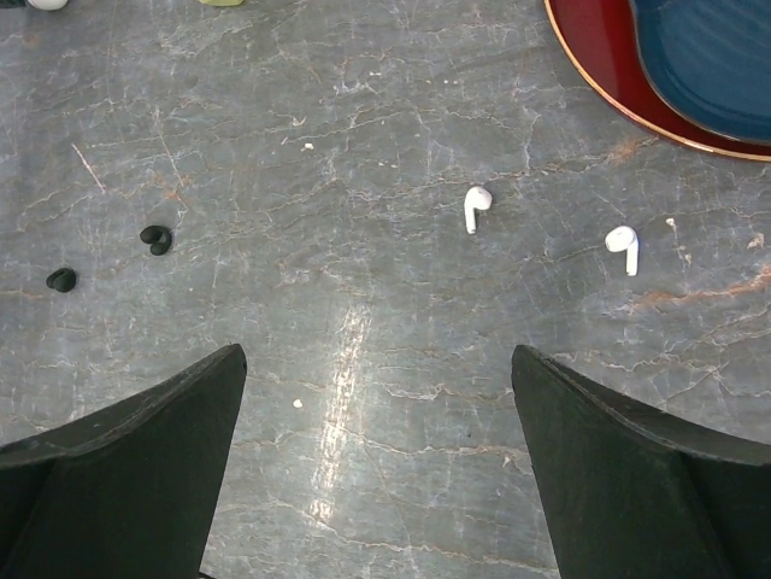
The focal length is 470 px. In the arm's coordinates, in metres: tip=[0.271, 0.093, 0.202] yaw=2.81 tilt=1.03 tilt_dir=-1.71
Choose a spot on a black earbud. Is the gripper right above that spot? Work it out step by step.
Black earbud: at (157, 235)
Going straight down, the gripper lands at: (460, 354)
Offset right in the image ≈ -0.255 m
Offset up in the image ≈ 0.102 m
Image right, in the arm's axes = (cos(yaw), sin(yaw)) = (cos(2.81), sin(2.81)) = (-0.946, 0.326)
Image up, in the arm's axes = (-sin(yaw), cos(yaw)) = (-0.326, -0.946)
Move = offset right × image right + offset up × image up = -0.255 × (-0.946, 0.326) + 0.102 × (-0.326, -0.946) = (0.208, -0.180) m
New position = tip + move = (0.271, 0.093) + (0.208, -0.180) = (0.479, -0.087) m
Distance to move = √(0.208² + (-0.180)²) = 0.275 m
Lined up (within 0.02 m)? 0.275 ≥ 0.02, so no
